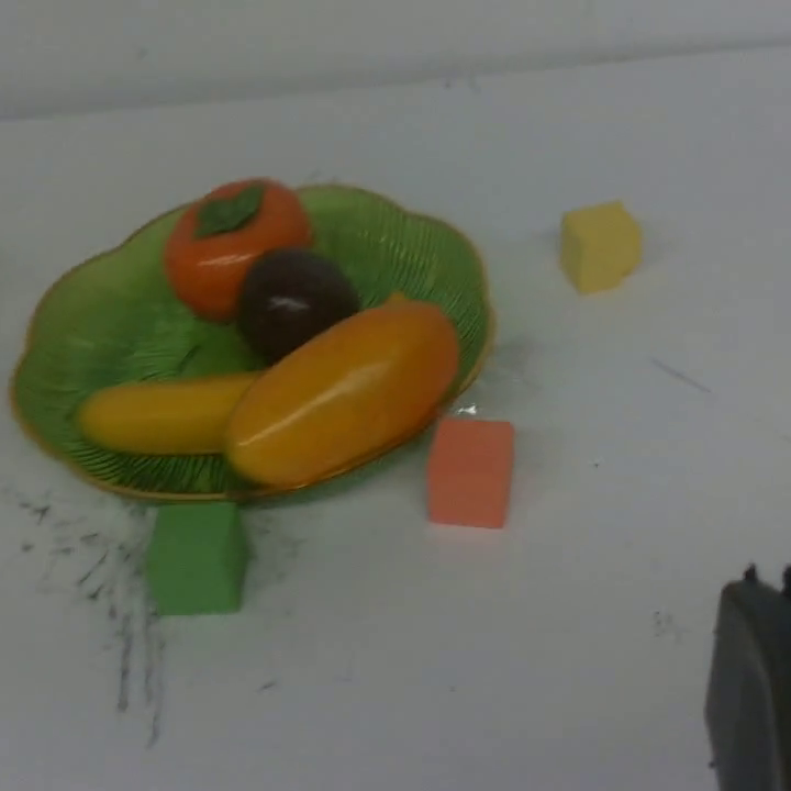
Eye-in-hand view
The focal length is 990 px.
Hey, how wide's the mango at <352, 393> in centimetres? No need to be exact. Just the number.
6
What's the depth of the plate in this frame in centimetres? No need to be exact. Just the number.
56
What is the maximum extent of the mango at <352, 393> in centimetres? No need to be exact. Just the number.
12
